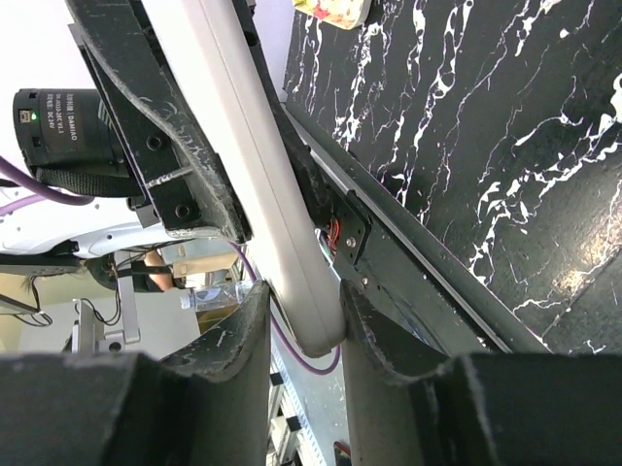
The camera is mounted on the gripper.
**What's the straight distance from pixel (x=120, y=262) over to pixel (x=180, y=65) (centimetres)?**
82.5 cm.

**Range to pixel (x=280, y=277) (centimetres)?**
10.4 cm.

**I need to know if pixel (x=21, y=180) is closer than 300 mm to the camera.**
Yep.

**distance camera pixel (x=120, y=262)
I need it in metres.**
0.827 m.

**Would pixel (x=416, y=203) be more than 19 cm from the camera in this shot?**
Yep.

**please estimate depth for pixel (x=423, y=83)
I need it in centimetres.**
38.3 cm.

